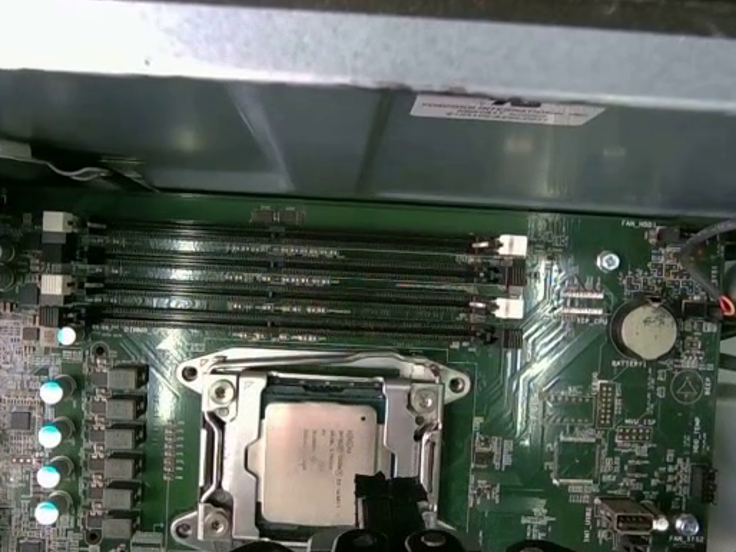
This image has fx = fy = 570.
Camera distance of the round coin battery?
About 0.198 metres.
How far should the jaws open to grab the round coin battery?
About 0.024 metres.
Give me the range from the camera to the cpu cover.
About 0.197 metres.
